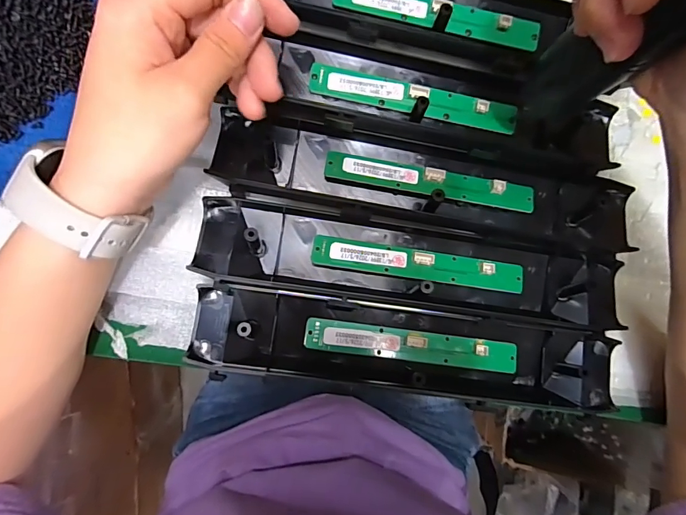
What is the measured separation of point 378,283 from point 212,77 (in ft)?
0.495

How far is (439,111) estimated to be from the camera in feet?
0.890

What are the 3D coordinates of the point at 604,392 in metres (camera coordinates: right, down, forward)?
(0.177, 0.091, 0.271)

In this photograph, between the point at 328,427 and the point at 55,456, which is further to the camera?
the point at 55,456

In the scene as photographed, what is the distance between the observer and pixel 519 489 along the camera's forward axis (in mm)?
954

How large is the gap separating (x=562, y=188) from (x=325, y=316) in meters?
0.182

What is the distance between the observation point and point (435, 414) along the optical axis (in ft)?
1.499

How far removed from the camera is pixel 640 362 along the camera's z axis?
0.286 meters

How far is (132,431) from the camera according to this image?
0.768m

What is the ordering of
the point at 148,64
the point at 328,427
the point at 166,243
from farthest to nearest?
1. the point at 328,427
2. the point at 166,243
3. the point at 148,64

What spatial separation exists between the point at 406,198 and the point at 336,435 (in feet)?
0.783

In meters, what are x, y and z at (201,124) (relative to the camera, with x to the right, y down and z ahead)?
(-0.064, -0.061, 0.195)

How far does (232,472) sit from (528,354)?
0.859 feet

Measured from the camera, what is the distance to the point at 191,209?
26.9cm

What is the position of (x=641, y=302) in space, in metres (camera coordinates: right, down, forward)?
(0.215, 0.032, 0.286)

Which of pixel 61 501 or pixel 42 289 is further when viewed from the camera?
pixel 61 501

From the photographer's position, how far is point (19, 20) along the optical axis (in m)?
0.251

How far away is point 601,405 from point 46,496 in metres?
0.580

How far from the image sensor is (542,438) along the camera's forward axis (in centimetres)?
93.5

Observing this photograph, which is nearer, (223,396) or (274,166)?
(274,166)

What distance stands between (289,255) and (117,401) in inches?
25.24

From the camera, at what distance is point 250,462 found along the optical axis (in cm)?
36.6

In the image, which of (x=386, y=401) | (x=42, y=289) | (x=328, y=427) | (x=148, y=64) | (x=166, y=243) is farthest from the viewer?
(x=386, y=401)
